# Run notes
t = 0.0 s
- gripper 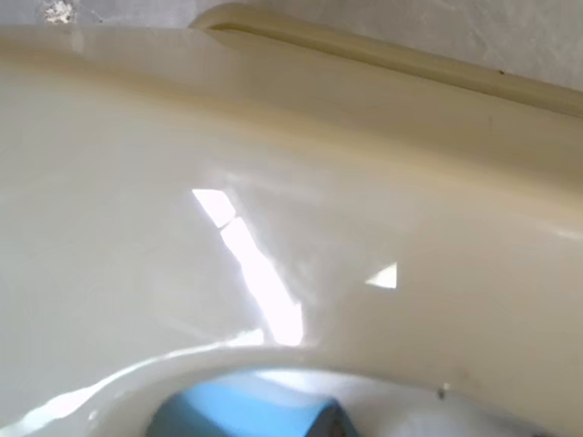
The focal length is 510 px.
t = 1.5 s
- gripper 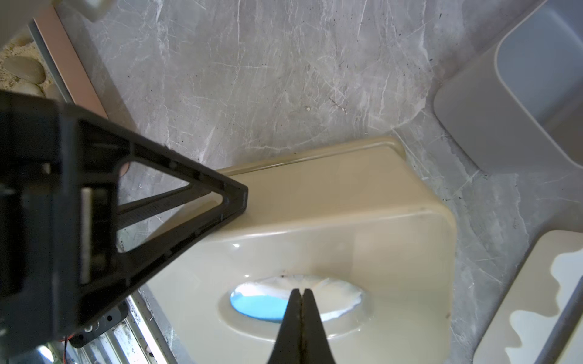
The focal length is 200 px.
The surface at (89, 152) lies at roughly 6.7 cm from the camera.
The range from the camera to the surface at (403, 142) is 24.3 cm.
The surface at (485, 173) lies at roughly 24.0 cm from the camera.
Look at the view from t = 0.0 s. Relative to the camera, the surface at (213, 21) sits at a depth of 16.8 cm.
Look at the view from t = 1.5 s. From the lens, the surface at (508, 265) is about 23.5 cm away.
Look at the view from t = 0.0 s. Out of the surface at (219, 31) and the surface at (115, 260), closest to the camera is the surface at (115, 260).
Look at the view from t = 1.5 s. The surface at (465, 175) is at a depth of 24.0 cm.
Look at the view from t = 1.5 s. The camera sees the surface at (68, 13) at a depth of 25.8 cm.
